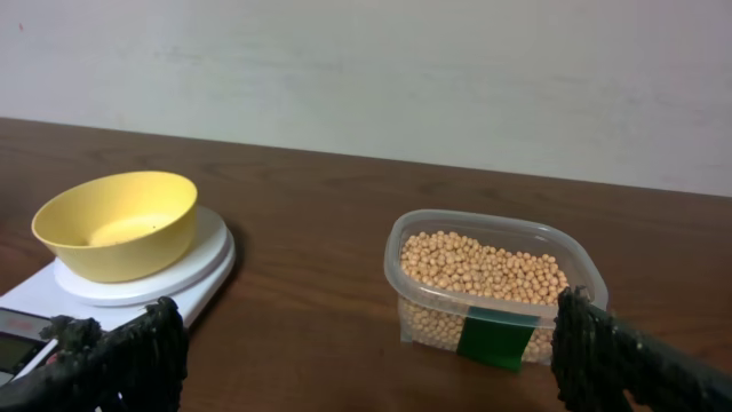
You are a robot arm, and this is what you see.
Prompt: Where should a text box go to avoid covering the pale yellow bowl located at (116, 227), left or right?
Response: Right.

Prompt: After spinning the image half a turn, is the scale located at (57, 293) on the right-hand side?
Response: Yes.

Prompt: Does the pale yellow bowl located at (116, 227) lie within pixel columns width / 2 to width?
Response: No.

